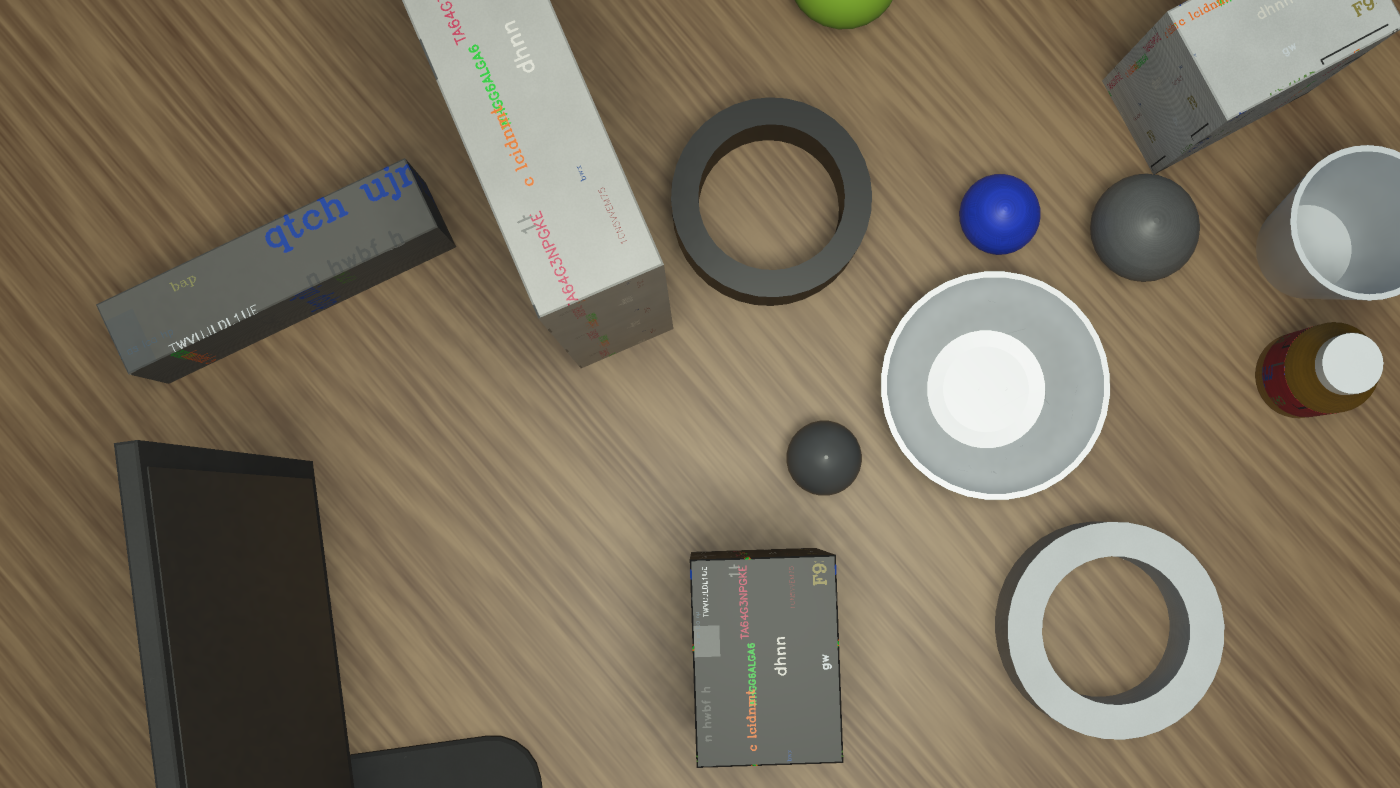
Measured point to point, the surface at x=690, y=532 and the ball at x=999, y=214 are 23.5 centimetres apart.
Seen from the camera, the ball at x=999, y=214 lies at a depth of 110.6 centimetres.
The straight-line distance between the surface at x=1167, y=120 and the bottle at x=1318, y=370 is 14.6 centimetres.
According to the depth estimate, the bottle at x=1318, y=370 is 105.5 centimetres from the camera.
